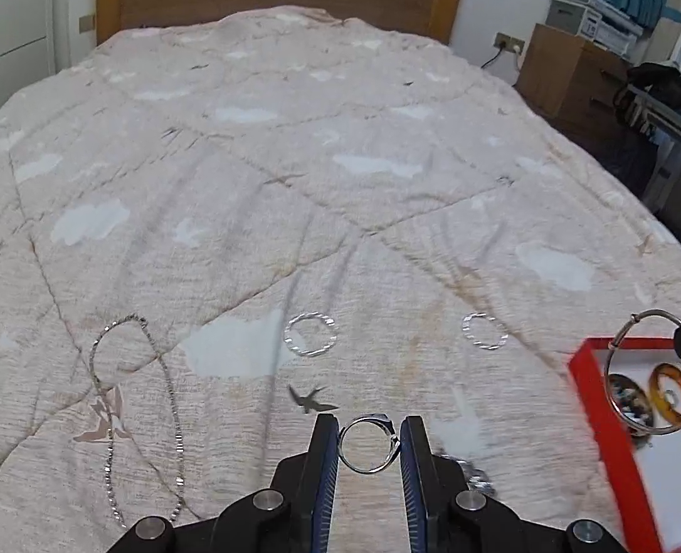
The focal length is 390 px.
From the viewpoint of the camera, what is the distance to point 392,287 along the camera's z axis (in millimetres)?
337

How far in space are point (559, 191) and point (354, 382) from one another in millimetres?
536

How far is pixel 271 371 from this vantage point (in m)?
0.260

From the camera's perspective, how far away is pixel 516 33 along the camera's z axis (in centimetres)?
151.0

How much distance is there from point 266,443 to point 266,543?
0.172 m

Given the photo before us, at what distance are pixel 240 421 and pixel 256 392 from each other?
24 millimetres

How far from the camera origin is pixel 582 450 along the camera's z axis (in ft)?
0.782

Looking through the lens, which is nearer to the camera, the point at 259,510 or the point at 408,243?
the point at 259,510

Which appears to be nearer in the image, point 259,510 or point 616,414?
point 259,510

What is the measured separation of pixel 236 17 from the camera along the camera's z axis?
1.091m

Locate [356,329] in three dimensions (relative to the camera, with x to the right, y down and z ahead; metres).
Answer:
(0.012, 0.041, 0.298)

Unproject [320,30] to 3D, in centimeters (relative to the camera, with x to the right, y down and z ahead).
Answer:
(-8.1, -84.5, 112.3)

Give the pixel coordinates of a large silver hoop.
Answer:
(656, 371)

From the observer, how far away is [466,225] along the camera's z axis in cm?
43.5

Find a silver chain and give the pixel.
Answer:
[141,415]

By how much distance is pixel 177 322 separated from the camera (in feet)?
0.926

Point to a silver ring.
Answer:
(368,444)

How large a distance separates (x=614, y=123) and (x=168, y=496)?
205.1cm

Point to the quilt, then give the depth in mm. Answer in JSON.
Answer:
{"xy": [266, 152], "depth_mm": 514}

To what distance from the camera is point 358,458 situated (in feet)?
0.725

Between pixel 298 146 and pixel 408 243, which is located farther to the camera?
pixel 298 146
